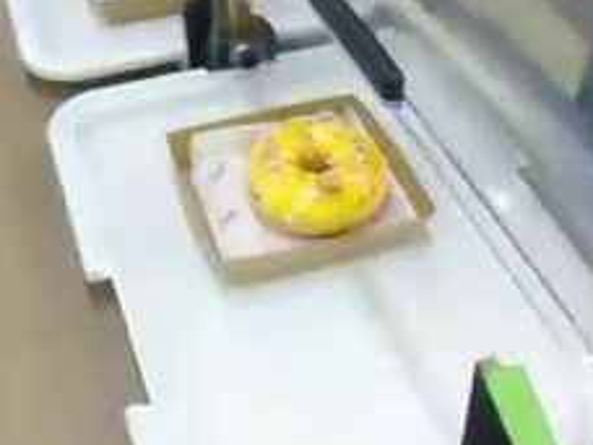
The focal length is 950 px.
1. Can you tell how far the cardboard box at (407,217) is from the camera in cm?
Around 58.9cm.
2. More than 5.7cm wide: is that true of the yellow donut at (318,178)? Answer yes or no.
Yes.
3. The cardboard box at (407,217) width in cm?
Around 14.8cm.
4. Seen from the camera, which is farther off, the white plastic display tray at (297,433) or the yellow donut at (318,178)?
The yellow donut.
